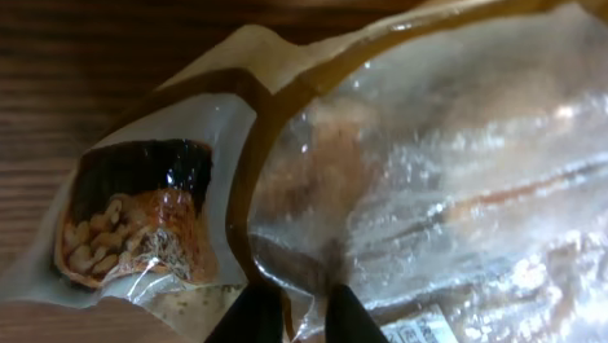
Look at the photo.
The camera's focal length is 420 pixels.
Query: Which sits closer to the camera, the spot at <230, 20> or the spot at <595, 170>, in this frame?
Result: Should be the spot at <230, 20>.
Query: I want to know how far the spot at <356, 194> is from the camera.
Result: Estimated at 9.6 centimetres.
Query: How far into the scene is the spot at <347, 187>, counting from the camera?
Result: Roughly 9.5 centimetres.
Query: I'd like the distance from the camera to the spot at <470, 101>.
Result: About 9.0 centimetres from the camera.
